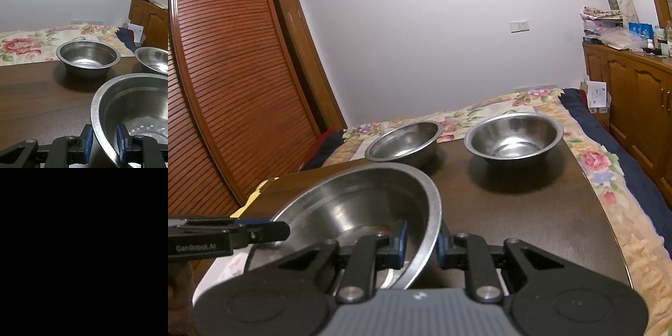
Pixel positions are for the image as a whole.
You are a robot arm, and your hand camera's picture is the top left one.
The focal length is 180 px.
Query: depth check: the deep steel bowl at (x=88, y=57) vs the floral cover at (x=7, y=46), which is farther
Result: floral cover
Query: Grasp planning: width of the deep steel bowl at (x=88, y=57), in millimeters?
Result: 118
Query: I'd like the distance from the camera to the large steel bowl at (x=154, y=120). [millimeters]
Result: 238
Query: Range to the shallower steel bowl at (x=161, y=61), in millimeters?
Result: 455
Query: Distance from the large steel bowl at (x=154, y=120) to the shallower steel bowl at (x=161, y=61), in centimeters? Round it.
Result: 26
